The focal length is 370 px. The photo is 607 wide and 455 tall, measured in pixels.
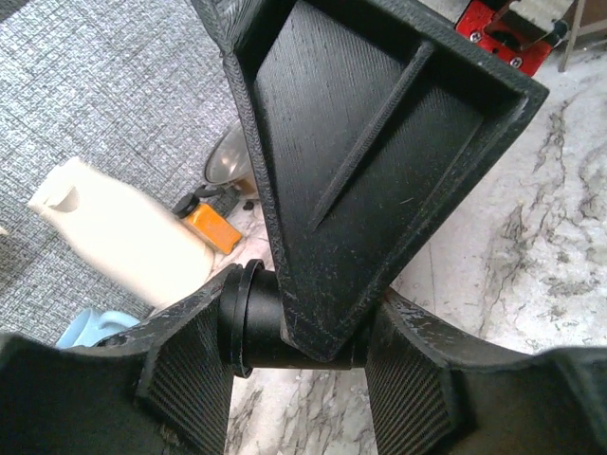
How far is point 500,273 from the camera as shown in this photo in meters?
0.307

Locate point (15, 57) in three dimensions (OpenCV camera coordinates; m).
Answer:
(-0.413, -0.246, 0.528)

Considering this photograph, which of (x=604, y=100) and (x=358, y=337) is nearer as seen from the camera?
(x=358, y=337)

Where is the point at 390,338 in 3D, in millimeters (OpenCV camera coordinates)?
(21, 26, 87)

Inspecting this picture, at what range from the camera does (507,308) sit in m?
0.285

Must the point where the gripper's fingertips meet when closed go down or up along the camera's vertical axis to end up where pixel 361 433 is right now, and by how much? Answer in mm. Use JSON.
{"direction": "down", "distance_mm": 144}

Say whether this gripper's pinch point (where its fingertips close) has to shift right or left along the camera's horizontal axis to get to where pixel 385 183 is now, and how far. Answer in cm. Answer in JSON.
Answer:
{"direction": "right", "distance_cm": 2.5}

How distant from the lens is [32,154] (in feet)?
1.824

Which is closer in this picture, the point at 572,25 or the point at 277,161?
the point at 277,161

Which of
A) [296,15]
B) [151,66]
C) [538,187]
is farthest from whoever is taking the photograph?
[151,66]

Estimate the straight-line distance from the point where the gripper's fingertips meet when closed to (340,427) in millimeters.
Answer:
217

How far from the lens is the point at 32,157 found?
1.826ft

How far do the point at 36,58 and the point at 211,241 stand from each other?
1.217ft

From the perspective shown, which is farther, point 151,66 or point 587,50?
point 151,66

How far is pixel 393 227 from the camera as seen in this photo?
0.089 metres

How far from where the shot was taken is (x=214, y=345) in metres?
0.103

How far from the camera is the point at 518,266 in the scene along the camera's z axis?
30.2cm

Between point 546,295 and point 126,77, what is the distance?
2.210ft

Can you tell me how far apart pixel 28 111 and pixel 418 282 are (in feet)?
1.958

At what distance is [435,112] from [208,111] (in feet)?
2.362

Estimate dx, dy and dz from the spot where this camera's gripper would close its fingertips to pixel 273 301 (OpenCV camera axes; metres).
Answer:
(-0.003, 0.004, -0.037)

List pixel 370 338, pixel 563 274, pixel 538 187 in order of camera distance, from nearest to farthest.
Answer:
pixel 370 338 → pixel 563 274 → pixel 538 187

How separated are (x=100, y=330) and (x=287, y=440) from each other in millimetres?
343

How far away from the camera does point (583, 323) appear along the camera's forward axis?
9.83 inches

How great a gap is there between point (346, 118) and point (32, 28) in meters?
0.660

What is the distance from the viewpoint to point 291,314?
0.099 meters

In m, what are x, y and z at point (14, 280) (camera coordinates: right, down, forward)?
(-0.440, 0.078, 0.560)
